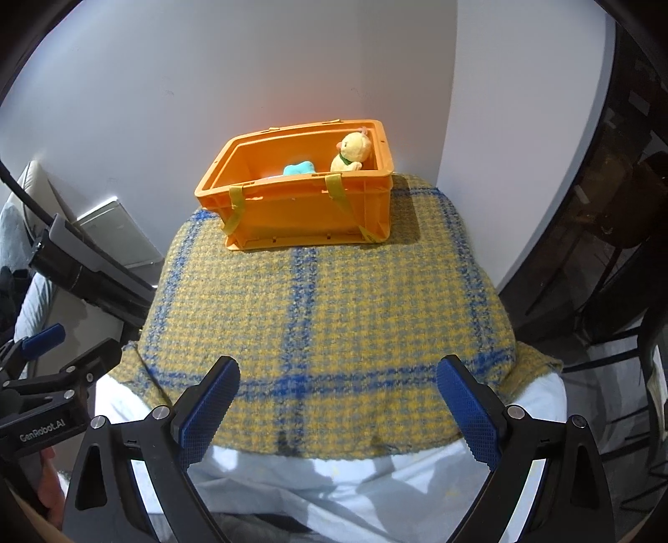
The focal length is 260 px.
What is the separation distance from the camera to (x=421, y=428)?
0.261m

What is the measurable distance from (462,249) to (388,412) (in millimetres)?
294

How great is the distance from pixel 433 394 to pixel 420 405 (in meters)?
0.022

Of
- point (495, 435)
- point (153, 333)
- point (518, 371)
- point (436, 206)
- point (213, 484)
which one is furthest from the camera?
point (436, 206)

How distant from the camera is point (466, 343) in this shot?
12.50 inches

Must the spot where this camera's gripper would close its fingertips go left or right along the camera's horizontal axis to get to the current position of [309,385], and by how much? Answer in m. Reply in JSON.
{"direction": "left", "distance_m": 0.041}

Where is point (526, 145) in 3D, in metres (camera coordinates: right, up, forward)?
(0.237, 0.178, 0.229)

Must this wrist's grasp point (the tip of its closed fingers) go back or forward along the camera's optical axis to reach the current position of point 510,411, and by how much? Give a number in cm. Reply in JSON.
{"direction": "back", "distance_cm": 6.4}

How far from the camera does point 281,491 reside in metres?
0.216

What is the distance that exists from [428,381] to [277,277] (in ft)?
0.888

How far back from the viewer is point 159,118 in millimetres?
368

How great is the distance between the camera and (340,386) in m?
0.302

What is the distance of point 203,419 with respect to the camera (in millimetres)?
72

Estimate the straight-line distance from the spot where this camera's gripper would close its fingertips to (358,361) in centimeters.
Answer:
20.2

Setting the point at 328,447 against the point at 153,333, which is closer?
the point at 328,447

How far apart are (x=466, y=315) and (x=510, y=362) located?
0.097 metres

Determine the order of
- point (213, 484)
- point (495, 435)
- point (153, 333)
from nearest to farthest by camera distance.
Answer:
point (495, 435) < point (213, 484) < point (153, 333)

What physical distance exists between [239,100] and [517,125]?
19.46 inches

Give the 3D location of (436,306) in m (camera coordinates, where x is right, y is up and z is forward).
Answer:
(0.137, -0.032, 0.356)

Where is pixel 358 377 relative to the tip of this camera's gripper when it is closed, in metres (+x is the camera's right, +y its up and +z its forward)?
(0.019, -0.081, 0.178)

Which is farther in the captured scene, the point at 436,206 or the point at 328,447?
the point at 436,206

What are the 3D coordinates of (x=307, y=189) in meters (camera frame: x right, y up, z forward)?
(-0.048, 0.129, 0.330)

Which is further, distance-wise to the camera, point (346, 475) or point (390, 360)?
point (390, 360)

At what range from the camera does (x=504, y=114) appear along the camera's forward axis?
0.252 metres

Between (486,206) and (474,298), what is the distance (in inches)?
6.28

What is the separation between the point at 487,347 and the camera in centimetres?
30.6

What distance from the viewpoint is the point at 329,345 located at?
334 mm
